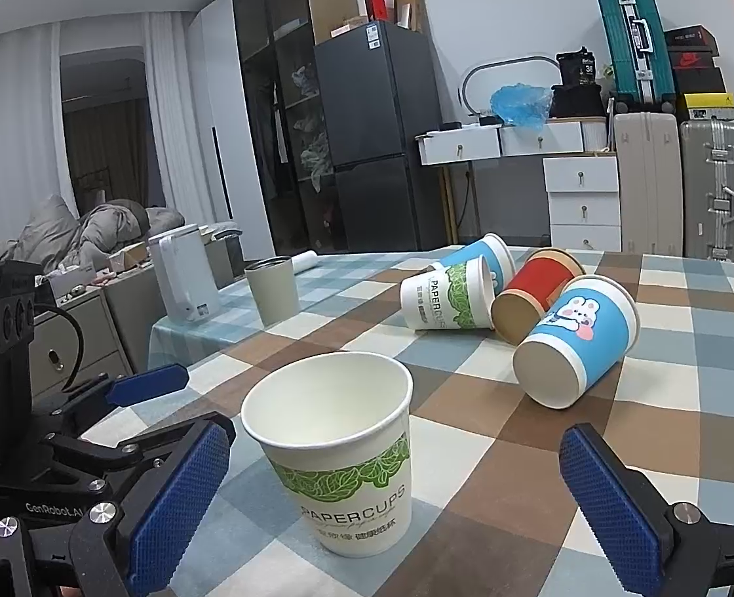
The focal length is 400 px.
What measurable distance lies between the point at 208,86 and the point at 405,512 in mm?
3584

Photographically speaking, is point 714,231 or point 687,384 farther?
point 714,231

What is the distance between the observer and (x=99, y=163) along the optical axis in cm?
352.7

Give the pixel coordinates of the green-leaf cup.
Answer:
[340,456]

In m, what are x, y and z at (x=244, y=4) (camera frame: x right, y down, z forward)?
(-0.984, -2.260, 2.386)

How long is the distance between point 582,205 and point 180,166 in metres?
3.015

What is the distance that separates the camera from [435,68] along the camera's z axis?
222.9 cm

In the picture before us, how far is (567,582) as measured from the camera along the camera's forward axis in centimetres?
12.4

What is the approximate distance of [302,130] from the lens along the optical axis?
2.543 m

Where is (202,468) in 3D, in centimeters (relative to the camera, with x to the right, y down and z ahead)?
(-4.4, 4.4, 9.2)

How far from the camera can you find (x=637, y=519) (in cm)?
5.9

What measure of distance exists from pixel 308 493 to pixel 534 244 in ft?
7.523

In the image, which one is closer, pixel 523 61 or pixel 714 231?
pixel 714 231

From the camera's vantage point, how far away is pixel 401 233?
2210mm

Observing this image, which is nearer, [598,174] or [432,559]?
[432,559]

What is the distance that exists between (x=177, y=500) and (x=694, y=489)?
230 millimetres

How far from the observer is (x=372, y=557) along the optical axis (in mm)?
165

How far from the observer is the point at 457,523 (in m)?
0.175
